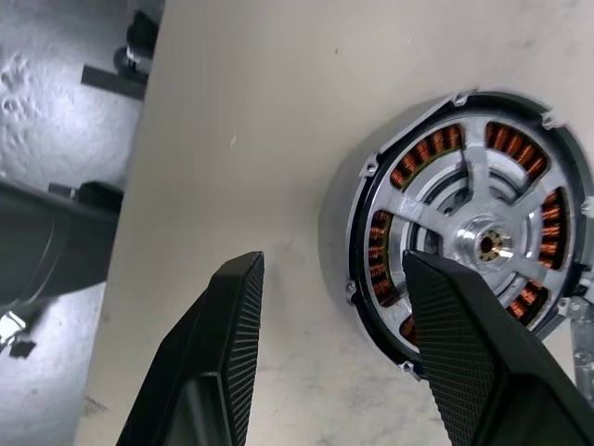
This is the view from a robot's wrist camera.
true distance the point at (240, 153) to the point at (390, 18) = 7.2 cm
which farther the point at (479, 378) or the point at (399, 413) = the point at (399, 413)
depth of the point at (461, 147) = 11.7 cm
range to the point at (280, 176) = 12.8 cm
